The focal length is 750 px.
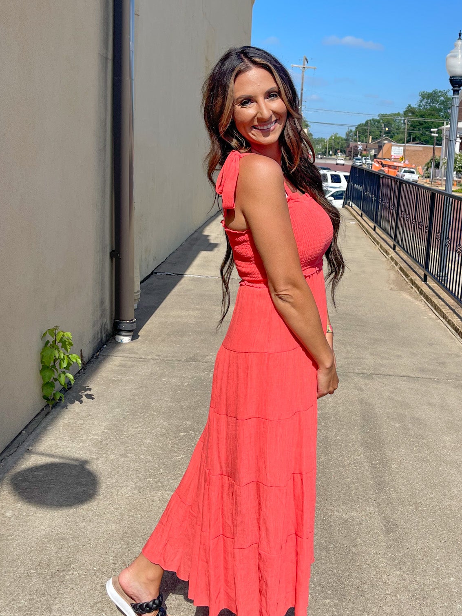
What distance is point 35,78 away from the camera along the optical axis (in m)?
4.07

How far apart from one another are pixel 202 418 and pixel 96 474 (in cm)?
96

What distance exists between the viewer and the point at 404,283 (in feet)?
33.1

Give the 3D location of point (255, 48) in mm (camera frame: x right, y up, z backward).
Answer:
(74, 761, -2233)

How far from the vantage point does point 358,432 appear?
4521 mm

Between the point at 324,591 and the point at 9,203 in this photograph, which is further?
the point at 9,203

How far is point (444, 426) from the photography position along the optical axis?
4.68m

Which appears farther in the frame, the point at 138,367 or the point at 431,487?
the point at 138,367

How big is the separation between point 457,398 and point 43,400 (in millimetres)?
2816

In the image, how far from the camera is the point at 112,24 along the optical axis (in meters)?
5.80

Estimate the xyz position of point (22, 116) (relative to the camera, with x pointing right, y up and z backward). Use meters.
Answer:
(-1.05, 0.97, -3.88)

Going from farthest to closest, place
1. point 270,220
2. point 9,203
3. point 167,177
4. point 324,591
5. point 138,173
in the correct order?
point 167,177
point 138,173
point 9,203
point 324,591
point 270,220

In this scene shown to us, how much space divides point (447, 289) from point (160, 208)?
12.2 ft

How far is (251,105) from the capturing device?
223cm

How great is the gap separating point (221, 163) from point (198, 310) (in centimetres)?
524

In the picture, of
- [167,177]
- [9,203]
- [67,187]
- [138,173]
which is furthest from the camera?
[167,177]

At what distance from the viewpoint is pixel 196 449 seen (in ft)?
8.22

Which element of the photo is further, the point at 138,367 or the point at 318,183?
the point at 138,367

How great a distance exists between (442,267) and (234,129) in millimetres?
7027

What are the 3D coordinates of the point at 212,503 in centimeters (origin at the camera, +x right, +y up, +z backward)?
(-6, -61, -234)

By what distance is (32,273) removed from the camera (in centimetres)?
413

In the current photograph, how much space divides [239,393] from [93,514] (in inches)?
56.0

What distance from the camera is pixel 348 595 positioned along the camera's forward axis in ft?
9.29
